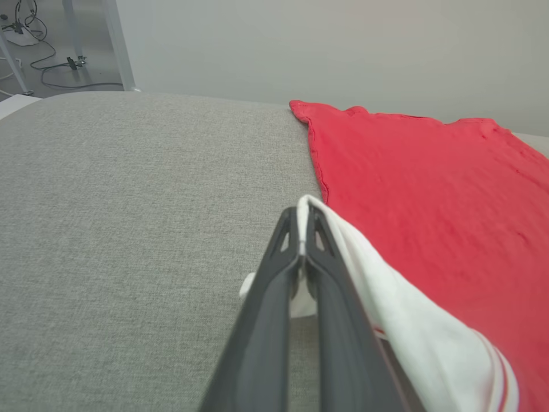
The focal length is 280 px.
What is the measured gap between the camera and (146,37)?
56.1 centimetres

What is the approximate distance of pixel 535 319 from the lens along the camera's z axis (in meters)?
0.185

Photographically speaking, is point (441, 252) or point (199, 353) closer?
point (199, 353)

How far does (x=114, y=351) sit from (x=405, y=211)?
24.0 centimetres

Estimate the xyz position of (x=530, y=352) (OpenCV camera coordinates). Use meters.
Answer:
(0.167, 0.096, 0.169)

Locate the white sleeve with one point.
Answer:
[382,297]

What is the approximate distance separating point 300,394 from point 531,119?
804 millimetres

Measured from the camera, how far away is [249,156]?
288mm

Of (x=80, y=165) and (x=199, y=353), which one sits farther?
(x=80, y=165)

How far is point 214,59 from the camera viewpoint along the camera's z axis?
578mm

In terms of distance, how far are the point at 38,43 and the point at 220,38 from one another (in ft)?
5.139

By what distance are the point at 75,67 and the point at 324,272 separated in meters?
1.641

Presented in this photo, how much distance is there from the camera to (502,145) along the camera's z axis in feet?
1.213

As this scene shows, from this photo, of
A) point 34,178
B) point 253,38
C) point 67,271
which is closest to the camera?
point 67,271

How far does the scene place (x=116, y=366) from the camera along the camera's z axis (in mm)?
158

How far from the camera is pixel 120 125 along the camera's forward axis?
0.318 m

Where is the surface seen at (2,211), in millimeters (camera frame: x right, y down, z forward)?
(-216, 4, 224)

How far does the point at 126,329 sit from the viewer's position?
17.0 centimetres
